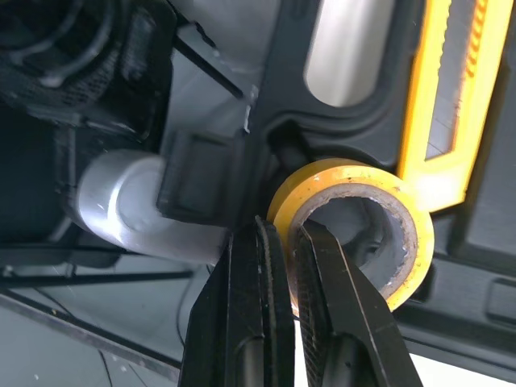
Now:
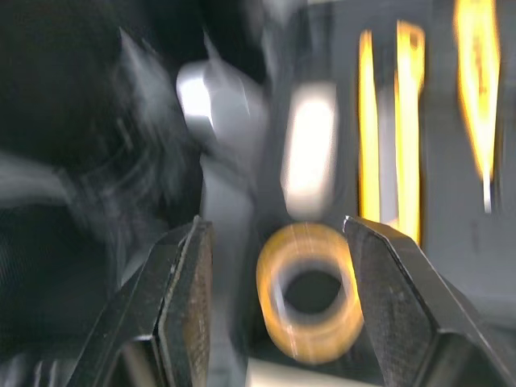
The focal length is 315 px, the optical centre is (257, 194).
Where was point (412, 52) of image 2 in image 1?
out of view
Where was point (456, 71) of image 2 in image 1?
out of view
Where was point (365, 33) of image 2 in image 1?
out of view
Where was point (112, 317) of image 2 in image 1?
on the gripper
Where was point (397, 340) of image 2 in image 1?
on the gripper
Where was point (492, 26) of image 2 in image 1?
out of view
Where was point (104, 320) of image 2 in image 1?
on the gripper
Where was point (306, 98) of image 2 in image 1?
out of view
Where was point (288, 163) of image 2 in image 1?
[315, 30]
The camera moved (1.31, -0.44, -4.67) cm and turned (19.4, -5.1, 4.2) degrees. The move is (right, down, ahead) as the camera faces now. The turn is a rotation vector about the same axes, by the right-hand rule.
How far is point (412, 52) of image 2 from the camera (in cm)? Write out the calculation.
In image 1: out of view, so can't triangulate
Depth ~ 17.7 cm
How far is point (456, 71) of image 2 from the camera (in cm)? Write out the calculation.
In image 1: out of view, so can't triangulate
Depth ~ 16.6 cm
